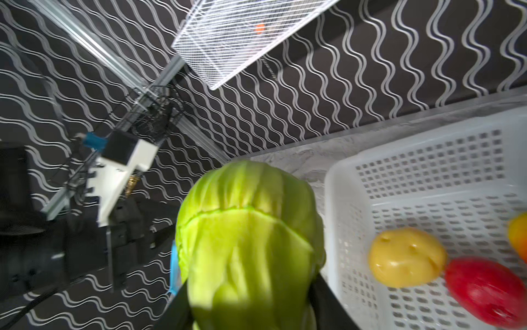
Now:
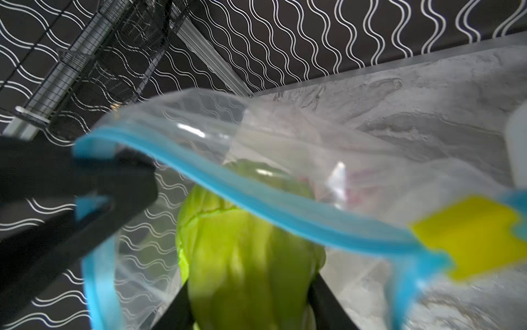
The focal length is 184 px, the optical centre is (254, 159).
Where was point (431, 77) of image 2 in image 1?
[326, 149]
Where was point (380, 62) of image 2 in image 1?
[306, 138]
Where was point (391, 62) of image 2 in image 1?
[311, 138]
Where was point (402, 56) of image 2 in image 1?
[316, 135]
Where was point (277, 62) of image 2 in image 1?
[244, 139]
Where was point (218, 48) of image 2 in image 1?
[203, 131]
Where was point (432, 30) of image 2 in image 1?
[324, 123]
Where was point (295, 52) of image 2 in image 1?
[254, 133]
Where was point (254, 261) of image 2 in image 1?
moved
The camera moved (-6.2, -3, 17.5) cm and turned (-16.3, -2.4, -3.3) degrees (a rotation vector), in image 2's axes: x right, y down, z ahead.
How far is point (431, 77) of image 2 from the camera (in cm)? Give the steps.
Same point in image 1: (326, 149)
Lens distortion: small
Corrected for the turn = (326, 149) rotated by (16.3, 2.4, 3.3) degrees = (341, 98)
Disparity in x = 341 − 431 = -90 px
Pixels from centre = 341 − 254 = 87 px
Depth = (focal length × move right − pixels from centre × move ahead) ÷ disparity = (184 × (-6.2) − 87 × 17.5) ÷ (-90) = (-1140.8 − 1522.5) ÷ (-90) = -2663.3 ÷ (-90) = 29.6 cm
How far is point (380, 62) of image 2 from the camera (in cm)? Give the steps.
Same point in image 1: (306, 138)
Lens distortion: small, but non-square pixels can throw off triangulation
Depth ≈ 39.1 cm
